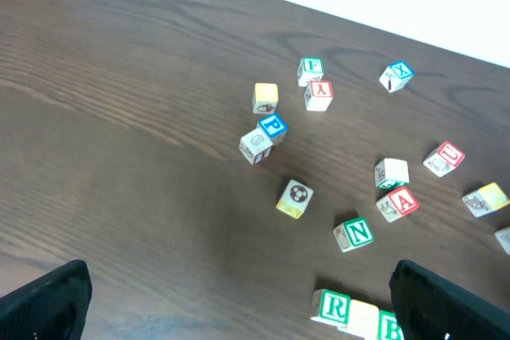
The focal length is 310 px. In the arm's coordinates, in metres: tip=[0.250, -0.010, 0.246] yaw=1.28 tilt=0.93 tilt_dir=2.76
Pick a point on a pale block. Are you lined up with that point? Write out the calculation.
Pale block: pixel (266, 90)
Going straight down, the gripper lands at: (209, 311)
Error right in the picture ≈ 0.064 m
Error up in the picture ≈ 0.274 m
Picture right, in the arm's axes = (cos(yaw), sin(yaw)) = (cos(1.28), sin(1.28)) = (0.287, 0.958)
Picture up, in the arm's axes = (-sin(yaw), cos(yaw)) = (-0.958, 0.287)
Move = error right × picture right + error up × picture up = 0.064 × (0.287, 0.958) + 0.274 × (-0.958, 0.287) = (-0.244, 0.140) m
Target = tip + move = (0.250, -0.010) + (-0.244, 0.140) = (0.006, 0.130) m
Length of the move = √((-0.244)² + 0.140²) = 0.281 m
Lined up (within 0.02 m)? 0.281 ≥ 0.02, so no
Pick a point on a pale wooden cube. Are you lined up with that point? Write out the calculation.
Pale wooden cube: pixel (297, 194)
Going straight down, the gripper lands at: (209, 311)
Error right in the picture ≈ 0.096 m
Error up in the picture ≈ 0.124 m
Picture right, in the arm's axes = (cos(yaw), sin(yaw)) = (cos(1.28), sin(1.28)) = (0.287, 0.958)
Picture up, in the arm's axes = (-sin(yaw), cos(yaw)) = (-0.958, 0.287)
Move = error right × picture right + error up × picture up = 0.096 × (0.287, 0.958) + 0.124 × (-0.958, 0.287) = (-0.091, 0.128) m
Target = tip + move = (0.250, -0.010) + (-0.091, 0.128) = (0.159, 0.118) m
Length of the move = √((-0.091)² + 0.128²) = 0.157 m
Lined up (within 0.02 m)? 0.157 ≥ 0.02, so no
